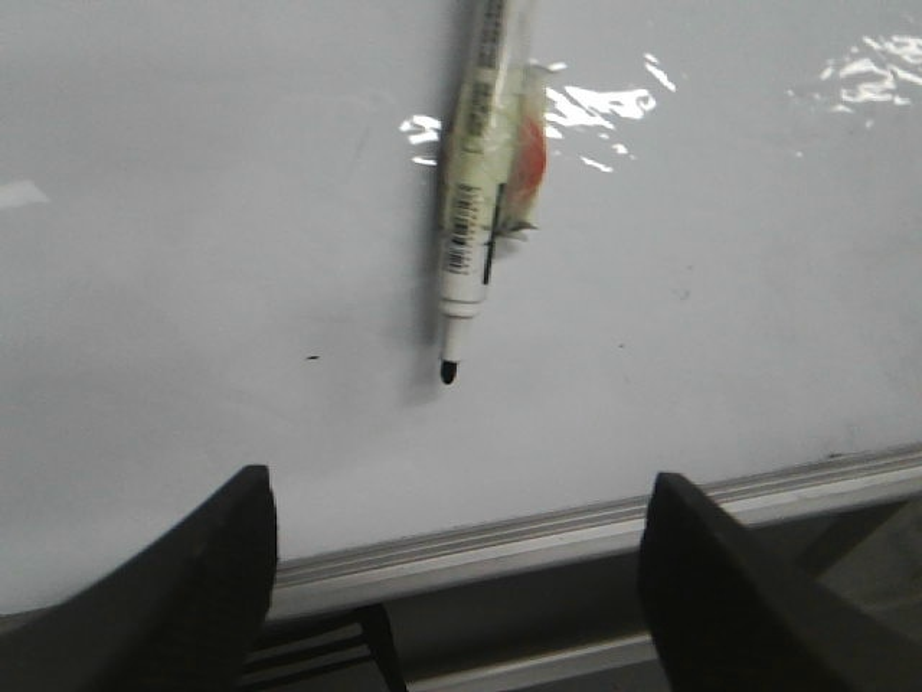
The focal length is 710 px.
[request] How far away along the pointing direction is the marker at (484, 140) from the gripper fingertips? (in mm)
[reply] The marker at (484, 140) lies ahead of the gripper tips, along the gripper axis, by 87 mm.
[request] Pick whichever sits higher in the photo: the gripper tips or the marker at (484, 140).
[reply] In the photo, the marker at (484, 140) appears higher than the gripper tips.
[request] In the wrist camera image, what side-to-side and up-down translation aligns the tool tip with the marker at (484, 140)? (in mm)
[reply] In the plane perpendicular to the gripper's axis, the tool must move to align with the marker at (484, 140) by 7 mm to the right and 50 mm up.
